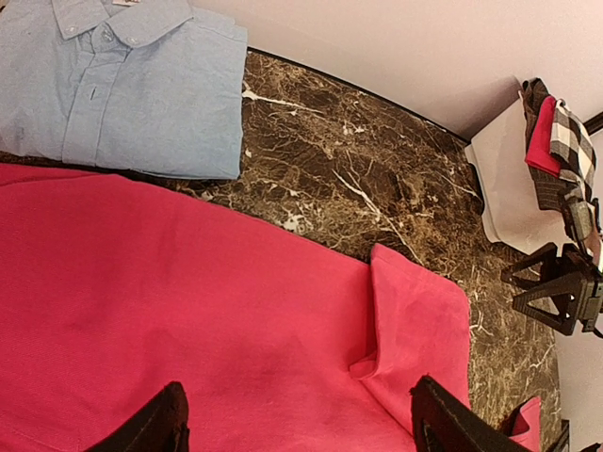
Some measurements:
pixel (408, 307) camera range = 13.2 inches
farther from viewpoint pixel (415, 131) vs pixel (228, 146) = pixel (415, 131)
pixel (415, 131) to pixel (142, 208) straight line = 17.8 inches
